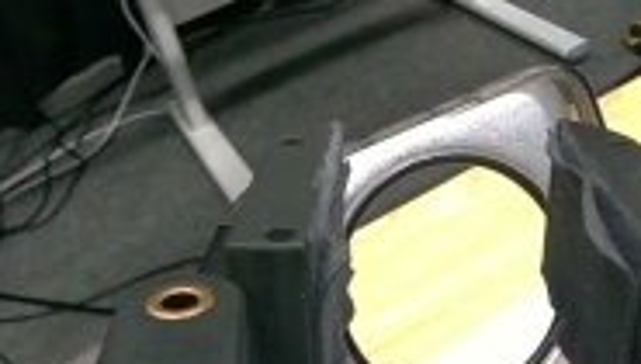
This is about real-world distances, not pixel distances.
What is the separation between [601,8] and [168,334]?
5.954ft

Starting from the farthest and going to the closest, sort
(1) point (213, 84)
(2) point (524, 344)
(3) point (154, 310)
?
(1) point (213, 84)
(2) point (524, 344)
(3) point (154, 310)

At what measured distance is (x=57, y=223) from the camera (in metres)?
1.59

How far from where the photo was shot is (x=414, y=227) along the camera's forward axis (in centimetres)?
36.1

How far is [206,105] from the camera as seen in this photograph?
1.77 m

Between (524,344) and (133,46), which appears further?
(133,46)

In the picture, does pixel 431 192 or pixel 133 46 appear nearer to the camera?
pixel 431 192

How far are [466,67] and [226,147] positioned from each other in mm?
552

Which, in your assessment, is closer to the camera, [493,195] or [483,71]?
[493,195]

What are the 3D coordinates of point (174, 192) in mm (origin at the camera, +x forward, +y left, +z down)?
(1575, 292, 23)

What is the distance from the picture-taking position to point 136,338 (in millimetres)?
74

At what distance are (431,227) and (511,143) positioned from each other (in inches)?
8.21

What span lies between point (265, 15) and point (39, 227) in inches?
32.64

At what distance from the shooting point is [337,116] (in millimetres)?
1621

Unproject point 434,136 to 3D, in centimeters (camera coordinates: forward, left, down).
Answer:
(14.8, -2.3, -0.9)

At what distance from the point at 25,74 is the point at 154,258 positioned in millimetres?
677

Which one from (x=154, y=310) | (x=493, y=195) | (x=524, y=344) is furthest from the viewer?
(x=493, y=195)

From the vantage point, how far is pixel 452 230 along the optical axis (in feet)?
1.16

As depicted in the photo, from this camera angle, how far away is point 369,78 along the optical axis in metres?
1.71

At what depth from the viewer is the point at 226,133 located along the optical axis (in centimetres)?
166.3

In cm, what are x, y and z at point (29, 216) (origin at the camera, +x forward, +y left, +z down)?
(162.4, 59.7, 7.4)

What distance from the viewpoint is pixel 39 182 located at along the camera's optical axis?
5.622ft

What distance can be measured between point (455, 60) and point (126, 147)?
0.76 metres
